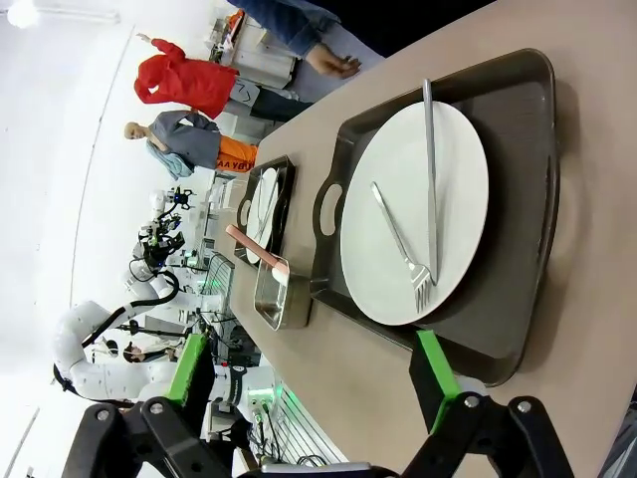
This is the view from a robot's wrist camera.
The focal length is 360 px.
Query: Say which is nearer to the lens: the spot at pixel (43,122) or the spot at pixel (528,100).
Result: The spot at pixel (528,100)
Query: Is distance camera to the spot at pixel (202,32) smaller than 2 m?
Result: No
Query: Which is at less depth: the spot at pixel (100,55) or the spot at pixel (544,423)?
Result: The spot at pixel (544,423)
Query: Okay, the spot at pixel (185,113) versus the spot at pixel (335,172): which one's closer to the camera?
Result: The spot at pixel (335,172)
